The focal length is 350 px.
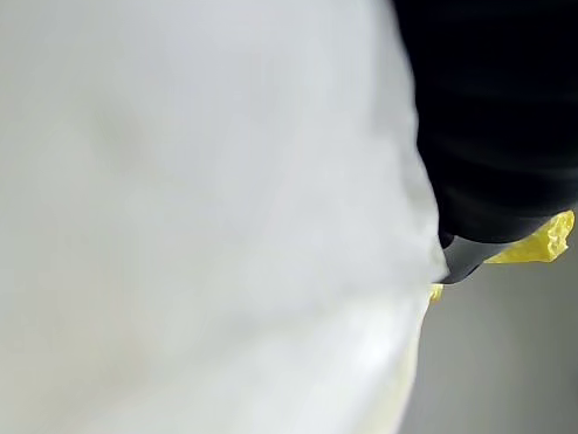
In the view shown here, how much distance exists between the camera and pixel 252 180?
0.078 metres

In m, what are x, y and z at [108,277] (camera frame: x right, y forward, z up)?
(-0.023, 0.048, -0.008)

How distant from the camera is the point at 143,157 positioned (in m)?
0.050

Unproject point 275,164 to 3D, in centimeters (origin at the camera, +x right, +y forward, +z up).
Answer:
(-0.2, 6.3, 0.9)

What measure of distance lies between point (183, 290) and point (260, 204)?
2.6 centimetres

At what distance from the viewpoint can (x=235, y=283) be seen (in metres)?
0.068

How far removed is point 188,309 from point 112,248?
0.049 feet

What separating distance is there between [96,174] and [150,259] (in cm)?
1.3

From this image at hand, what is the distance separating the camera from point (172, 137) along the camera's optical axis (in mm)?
52

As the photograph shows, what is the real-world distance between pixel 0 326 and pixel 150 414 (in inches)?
0.91

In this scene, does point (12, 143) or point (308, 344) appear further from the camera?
point (308, 344)

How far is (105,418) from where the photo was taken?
4.9 cm

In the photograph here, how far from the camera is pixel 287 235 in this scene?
6.4cm

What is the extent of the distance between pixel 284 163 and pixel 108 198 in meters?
0.026

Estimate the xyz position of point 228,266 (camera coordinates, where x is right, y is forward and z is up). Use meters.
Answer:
(-0.011, 0.067, -0.009)

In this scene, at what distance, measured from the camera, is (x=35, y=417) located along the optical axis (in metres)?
0.044

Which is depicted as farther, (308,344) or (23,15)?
(308,344)

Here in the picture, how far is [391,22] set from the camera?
0.059m

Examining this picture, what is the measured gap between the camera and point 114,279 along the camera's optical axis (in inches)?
1.91

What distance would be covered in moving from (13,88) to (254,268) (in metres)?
0.042
